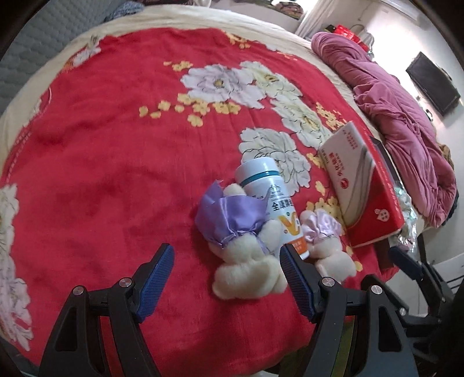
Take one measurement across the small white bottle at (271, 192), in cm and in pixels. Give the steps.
Actual span ≈ 9.3 cm
Endpoints: (248, 161), (304, 238)
Span in pixels = √((304 − 248)² + (238 − 161)²) = 95 px
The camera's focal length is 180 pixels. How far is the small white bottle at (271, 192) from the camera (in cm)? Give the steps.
Distance from the camera = focal length × actual span ÷ span in pixels = 180 × 9.3 ÷ 95 = 17.6 cm
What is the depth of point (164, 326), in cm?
11.8
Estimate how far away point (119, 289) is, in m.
0.067
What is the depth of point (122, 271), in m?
0.127
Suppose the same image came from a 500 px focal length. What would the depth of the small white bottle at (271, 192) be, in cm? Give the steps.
Distance from the camera = focal length × actual span ÷ span in pixels = 500 × 9.3 ÷ 95 = 48.9 cm
